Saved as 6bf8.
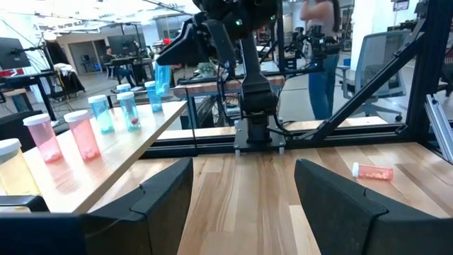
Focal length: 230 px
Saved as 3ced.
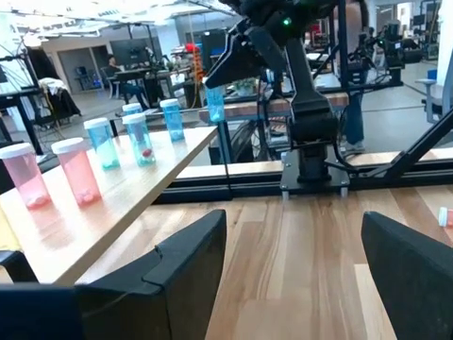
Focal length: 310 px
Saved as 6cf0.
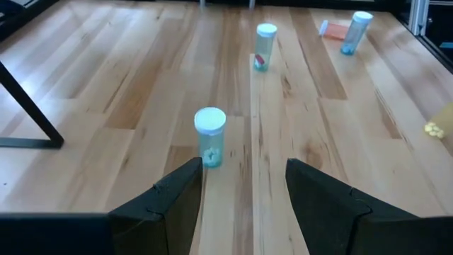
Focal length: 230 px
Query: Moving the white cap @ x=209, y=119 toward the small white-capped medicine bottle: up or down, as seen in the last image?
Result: up
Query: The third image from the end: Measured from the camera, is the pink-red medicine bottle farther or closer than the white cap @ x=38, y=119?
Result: farther
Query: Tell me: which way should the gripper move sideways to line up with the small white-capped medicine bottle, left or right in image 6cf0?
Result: right
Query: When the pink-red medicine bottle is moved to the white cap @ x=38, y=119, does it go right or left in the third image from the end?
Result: left
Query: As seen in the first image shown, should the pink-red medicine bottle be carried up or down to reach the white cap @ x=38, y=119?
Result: up
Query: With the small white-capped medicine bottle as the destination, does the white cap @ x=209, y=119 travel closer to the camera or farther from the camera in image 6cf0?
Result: farther
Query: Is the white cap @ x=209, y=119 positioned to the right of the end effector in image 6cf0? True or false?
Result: false
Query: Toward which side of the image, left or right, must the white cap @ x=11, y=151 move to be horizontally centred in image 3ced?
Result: right
